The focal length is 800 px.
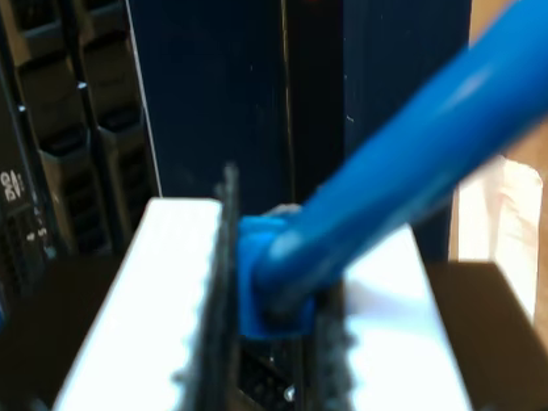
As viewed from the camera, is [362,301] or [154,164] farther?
[154,164]

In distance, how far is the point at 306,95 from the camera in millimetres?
465

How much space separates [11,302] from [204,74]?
0.144 meters

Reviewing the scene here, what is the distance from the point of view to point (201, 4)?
388 mm

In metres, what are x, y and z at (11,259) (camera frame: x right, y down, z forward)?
(-0.118, 0.024, 0.363)

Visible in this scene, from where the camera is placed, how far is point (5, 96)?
0.331 m

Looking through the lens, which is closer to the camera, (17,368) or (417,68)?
(17,368)

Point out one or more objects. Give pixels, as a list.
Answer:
- bright-blue cable [498, 72]

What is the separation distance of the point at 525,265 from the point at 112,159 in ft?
0.654

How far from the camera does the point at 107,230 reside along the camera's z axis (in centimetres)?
38.5

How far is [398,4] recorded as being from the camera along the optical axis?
0.424m

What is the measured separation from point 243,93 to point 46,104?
0.392 ft

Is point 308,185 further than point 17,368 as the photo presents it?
Yes

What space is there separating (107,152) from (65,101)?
32 mm

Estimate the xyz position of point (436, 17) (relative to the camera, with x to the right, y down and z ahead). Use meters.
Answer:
(0.083, -0.095, 0.407)

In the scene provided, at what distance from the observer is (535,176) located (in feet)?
1.146

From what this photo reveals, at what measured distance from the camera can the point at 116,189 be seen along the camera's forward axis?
378 millimetres

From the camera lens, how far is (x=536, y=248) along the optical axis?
0.367 m
